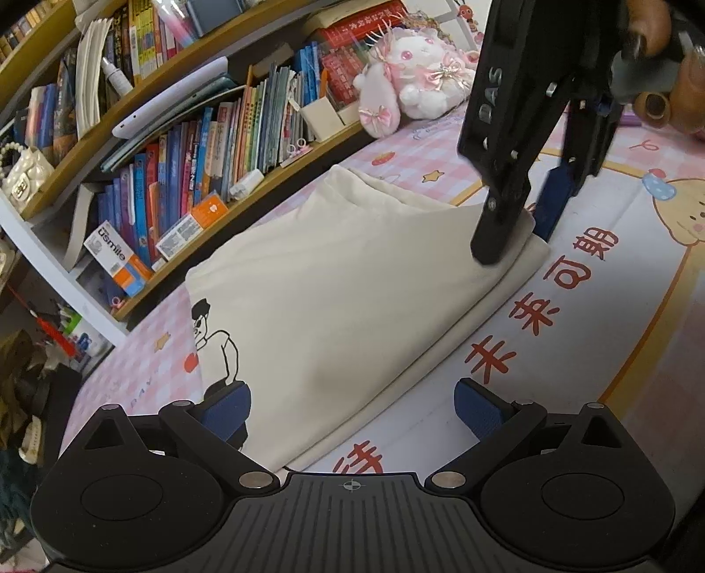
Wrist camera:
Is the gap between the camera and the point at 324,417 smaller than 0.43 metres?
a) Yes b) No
a)
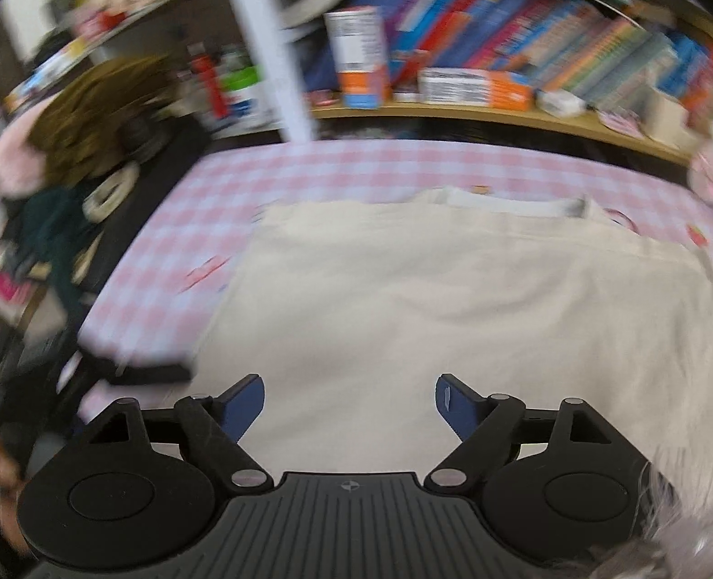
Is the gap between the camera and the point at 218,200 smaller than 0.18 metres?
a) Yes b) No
b)
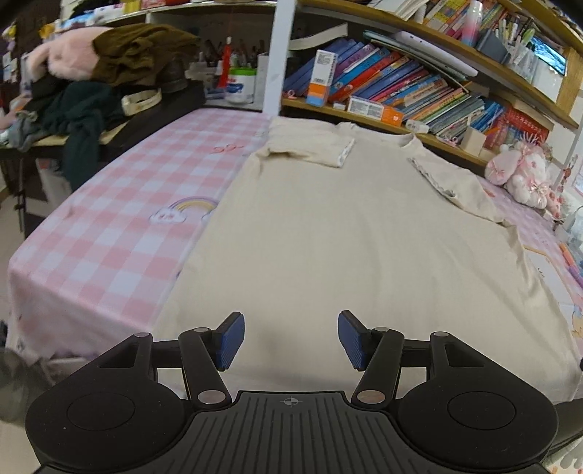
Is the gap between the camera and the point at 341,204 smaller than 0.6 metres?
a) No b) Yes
b)
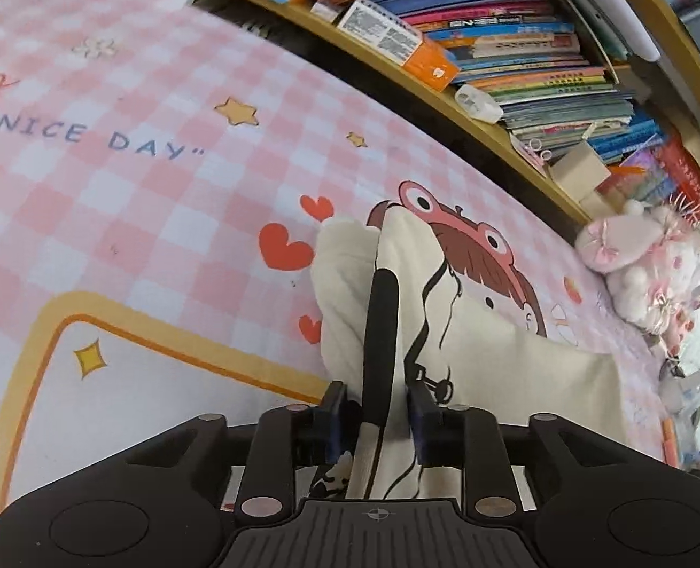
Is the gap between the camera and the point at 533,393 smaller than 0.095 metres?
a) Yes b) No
b)
